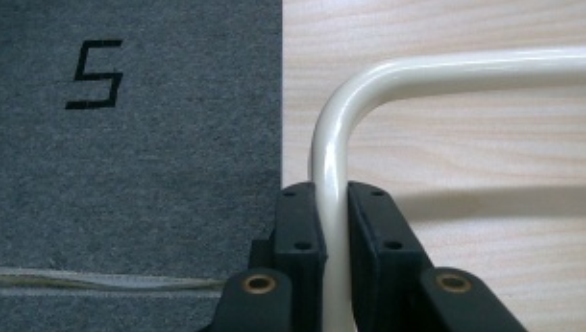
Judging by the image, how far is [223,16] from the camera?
1070mm

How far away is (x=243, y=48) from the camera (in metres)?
1.026

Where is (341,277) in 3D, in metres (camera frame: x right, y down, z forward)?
(0.011, 0.025, 0.091)

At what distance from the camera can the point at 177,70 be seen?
1006 millimetres

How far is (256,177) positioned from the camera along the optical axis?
2.898 feet

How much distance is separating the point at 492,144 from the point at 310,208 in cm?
12.9

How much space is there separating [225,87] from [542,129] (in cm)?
85.2

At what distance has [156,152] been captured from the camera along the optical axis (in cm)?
91.7

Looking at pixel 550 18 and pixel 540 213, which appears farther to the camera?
pixel 550 18

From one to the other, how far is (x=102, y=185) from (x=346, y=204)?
892 millimetres

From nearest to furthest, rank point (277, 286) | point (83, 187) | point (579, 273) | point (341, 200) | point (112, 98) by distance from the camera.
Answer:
point (277, 286)
point (341, 200)
point (579, 273)
point (83, 187)
point (112, 98)

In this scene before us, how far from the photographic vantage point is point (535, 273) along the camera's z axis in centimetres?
16.2

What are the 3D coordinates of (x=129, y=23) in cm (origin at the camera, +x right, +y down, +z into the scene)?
(-41.3, -35.9, 107.2)

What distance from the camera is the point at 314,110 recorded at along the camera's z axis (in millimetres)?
198

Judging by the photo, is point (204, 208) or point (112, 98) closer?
point (204, 208)

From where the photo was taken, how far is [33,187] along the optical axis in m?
0.894

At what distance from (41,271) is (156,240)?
0.234 meters

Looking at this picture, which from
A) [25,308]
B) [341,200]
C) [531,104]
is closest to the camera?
[341,200]

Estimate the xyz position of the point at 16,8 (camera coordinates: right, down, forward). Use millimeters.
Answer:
(-727, -413, 1113)

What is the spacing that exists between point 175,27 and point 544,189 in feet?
3.393

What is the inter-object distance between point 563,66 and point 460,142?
0.076 m

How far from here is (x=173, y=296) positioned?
2.574 feet

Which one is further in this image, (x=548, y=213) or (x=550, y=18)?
(x=550, y=18)
